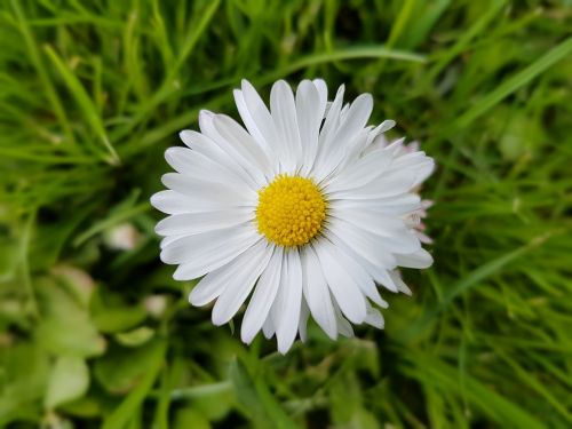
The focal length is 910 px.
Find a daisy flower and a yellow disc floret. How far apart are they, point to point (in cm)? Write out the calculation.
Daisy flower: at (293, 212), depth ≈ 8.7 cm
Yellow disc floret: at (291, 211), depth ≈ 8.7 cm
Difference across the image ≈ 0.0 cm
Depth difference = 8.7 − 8.7 = 0.0 cm
Straight-line distance = √(difference across the image² + depth difference²) = √(0.0² + 0.0²) = 0.0 cm
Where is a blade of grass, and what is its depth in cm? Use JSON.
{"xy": [84, 104], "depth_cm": 10.8}
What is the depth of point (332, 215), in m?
0.087
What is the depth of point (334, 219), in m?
0.087
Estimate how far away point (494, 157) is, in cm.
12.1
